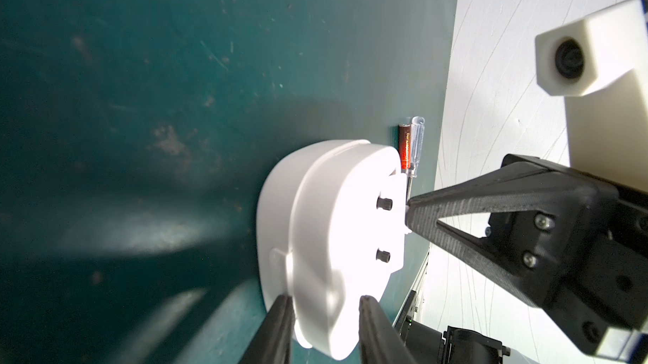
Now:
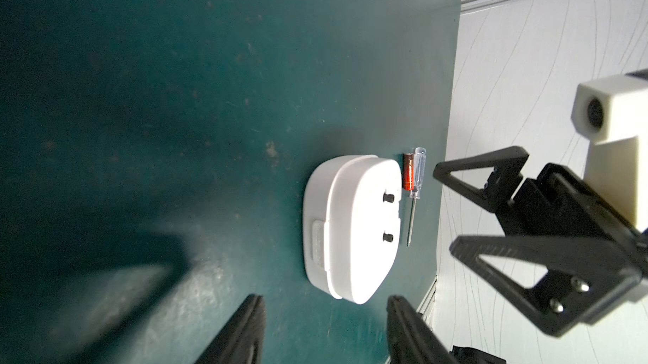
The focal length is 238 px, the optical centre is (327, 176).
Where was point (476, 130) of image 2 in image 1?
[475, 94]
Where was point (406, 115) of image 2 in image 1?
[401, 78]
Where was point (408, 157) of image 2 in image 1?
[405, 130]
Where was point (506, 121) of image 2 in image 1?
[510, 83]
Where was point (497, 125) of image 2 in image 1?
[499, 88]
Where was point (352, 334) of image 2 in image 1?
hidden
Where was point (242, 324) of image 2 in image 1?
on the gripper
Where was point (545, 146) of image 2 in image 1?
[551, 109]
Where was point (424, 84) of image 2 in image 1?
[422, 39]
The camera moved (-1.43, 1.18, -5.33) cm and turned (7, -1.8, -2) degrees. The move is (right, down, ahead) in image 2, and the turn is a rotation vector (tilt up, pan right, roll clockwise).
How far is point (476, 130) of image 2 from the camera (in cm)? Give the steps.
Same point in image 1: (475, 94)
Lens distortion: small
Without the rotation = (475, 94) rotated by (-7, 1.8, 2) degrees = (483, 129)
Shift in x = 483 - 476 = 7 px, too small to triangulate
Depth by eye ≈ 61.9 cm
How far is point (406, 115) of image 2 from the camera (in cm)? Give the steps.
Same point in image 1: (401, 78)
Lens distortion: small, but non-square pixels can throw off triangulation
Depth by eye ≈ 31.6 cm
